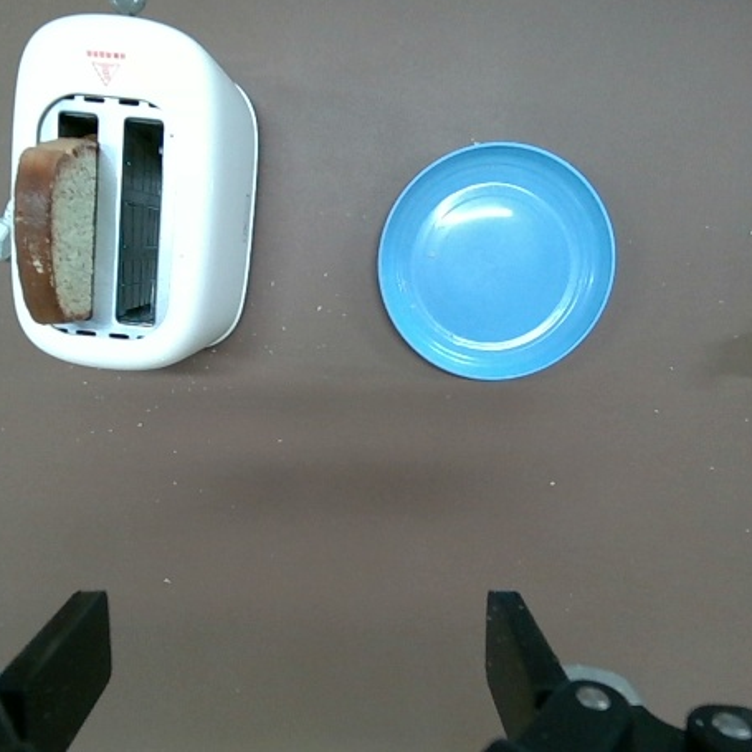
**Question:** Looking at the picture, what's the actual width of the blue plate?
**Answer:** 19.8 cm.

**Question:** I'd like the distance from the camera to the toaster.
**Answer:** 38.9 cm.

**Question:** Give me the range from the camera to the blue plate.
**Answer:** 55.2 cm.

